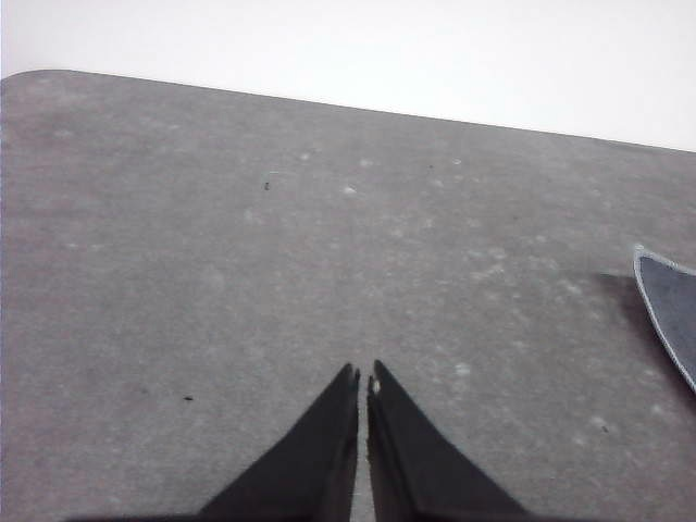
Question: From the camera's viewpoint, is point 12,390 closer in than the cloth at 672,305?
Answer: Yes.

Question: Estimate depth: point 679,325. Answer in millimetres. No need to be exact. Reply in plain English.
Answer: I'd estimate 361 mm.

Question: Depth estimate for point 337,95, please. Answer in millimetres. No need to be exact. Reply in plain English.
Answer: It's about 697 mm away.

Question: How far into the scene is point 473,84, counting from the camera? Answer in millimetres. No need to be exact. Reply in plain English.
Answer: 694 mm, roughly.

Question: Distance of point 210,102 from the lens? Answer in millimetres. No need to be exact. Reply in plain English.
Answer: Point 210,102 sits about 633 mm away.

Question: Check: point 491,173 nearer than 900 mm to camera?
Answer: Yes.

